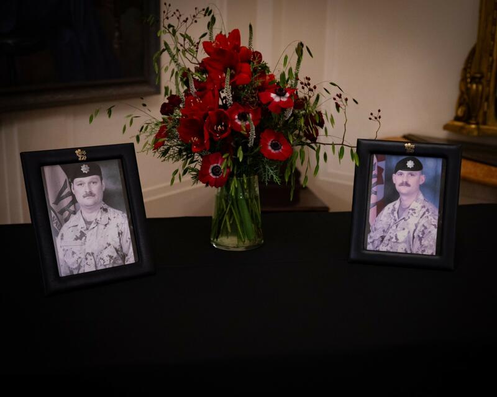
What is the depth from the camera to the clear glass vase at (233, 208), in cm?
159.7
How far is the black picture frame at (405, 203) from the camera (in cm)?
153.3
